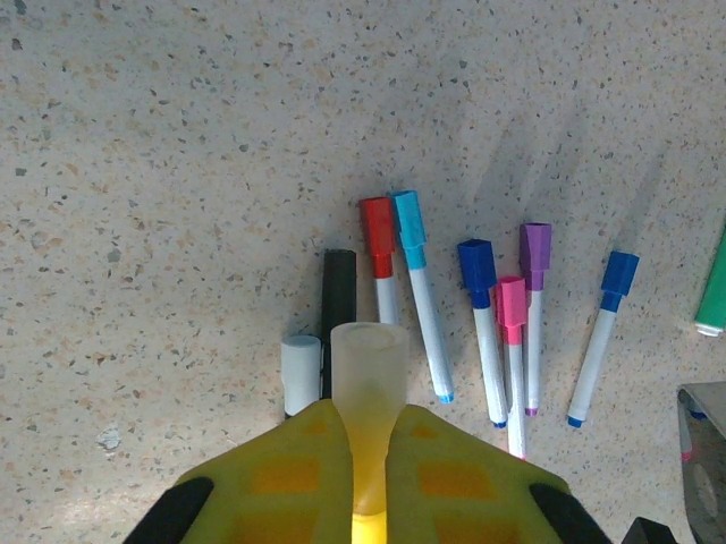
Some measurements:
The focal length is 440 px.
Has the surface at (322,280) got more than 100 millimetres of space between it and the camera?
yes

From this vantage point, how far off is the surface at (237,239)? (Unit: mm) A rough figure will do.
177

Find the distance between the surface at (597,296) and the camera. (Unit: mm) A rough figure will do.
264

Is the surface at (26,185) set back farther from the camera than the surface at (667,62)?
no

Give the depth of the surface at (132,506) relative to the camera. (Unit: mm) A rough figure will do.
176

